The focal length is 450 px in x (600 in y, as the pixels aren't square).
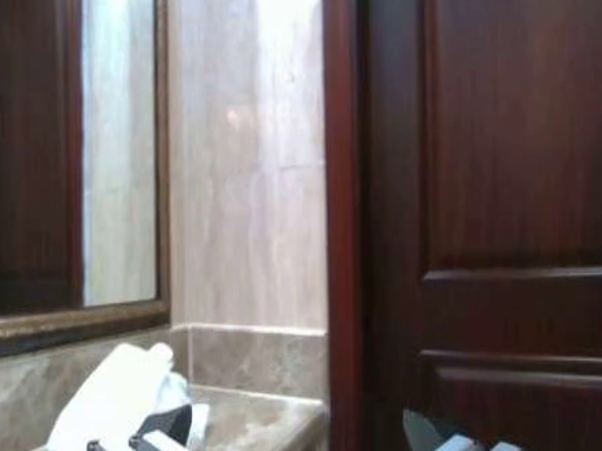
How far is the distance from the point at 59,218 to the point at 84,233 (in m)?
0.22

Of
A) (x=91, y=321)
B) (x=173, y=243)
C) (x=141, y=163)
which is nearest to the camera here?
(x=91, y=321)

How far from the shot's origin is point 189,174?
46.73 inches

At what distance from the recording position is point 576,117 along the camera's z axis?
96.8 centimetres

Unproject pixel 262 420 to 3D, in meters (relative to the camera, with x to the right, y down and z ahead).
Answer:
(-0.078, 0.297, 0.894)

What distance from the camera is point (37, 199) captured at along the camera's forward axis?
4.896 ft

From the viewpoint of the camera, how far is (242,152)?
44.76 inches

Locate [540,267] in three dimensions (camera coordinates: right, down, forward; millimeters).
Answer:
(506, 69, 976)

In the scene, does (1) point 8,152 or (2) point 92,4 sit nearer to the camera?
(2) point 92,4

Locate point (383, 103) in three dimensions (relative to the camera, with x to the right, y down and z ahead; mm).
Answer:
(195, -217, 1109)

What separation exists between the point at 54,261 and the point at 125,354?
89.5 cm

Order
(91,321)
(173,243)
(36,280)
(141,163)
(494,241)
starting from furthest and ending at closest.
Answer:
(36,280)
(141,163)
(173,243)
(494,241)
(91,321)

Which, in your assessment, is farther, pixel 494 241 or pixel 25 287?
pixel 25 287

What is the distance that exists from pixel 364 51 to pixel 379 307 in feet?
1.49

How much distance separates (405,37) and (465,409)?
658 mm

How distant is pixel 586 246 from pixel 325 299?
54.0cm

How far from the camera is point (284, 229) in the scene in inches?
42.61

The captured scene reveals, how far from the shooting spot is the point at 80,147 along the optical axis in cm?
130.8

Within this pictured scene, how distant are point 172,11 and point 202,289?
1.787 feet

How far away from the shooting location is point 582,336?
3.094 feet

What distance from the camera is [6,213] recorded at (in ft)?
5.08

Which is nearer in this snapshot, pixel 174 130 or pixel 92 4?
pixel 174 130

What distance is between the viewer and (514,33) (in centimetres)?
101.8
